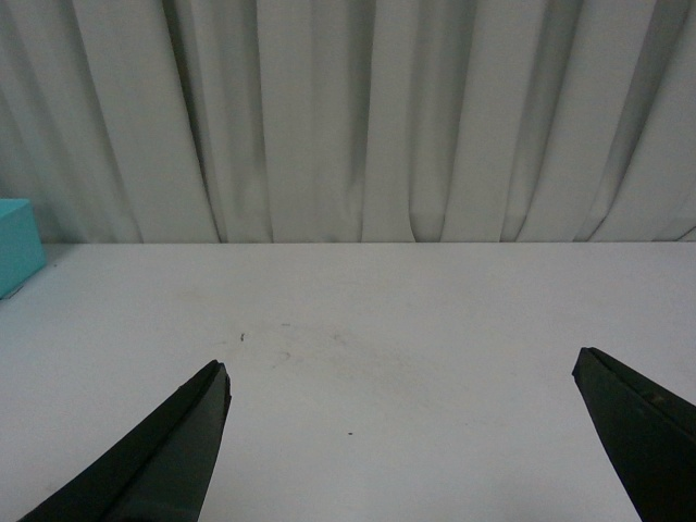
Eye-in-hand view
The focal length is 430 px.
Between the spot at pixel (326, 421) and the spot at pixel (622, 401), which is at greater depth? The spot at pixel (326, 421)
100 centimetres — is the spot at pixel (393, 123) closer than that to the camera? Yes
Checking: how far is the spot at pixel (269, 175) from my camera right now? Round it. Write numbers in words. Sixty centimetres
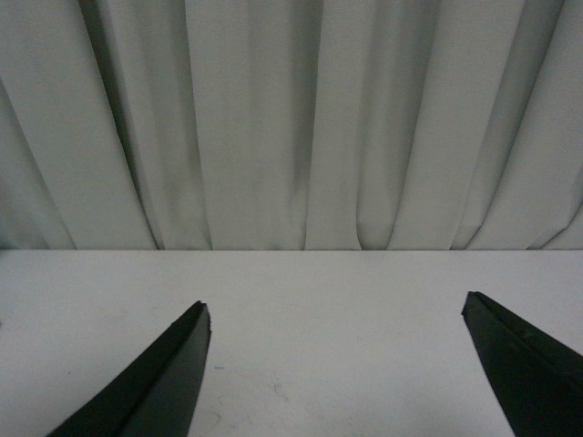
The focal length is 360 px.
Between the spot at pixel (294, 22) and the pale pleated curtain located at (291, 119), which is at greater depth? The pale pleated curtain located at (291, 119)
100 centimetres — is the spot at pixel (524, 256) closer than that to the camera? Yes
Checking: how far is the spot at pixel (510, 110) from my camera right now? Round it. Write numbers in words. Forty-four centimetres
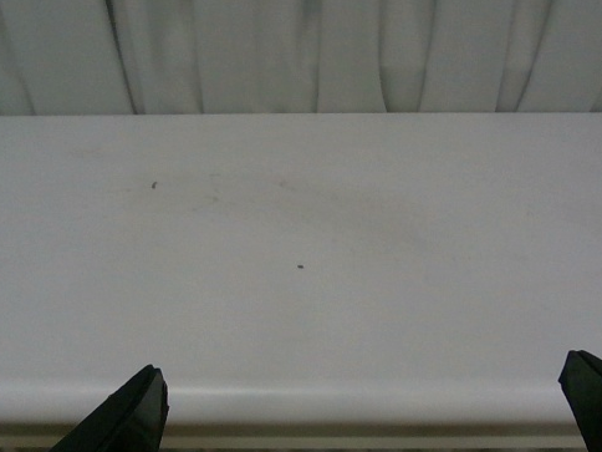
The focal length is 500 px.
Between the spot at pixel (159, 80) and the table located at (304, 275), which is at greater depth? The spot at pixel (159, 80)
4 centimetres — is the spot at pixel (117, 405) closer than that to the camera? No
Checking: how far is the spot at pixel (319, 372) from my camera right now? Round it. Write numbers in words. Thirty centimetres
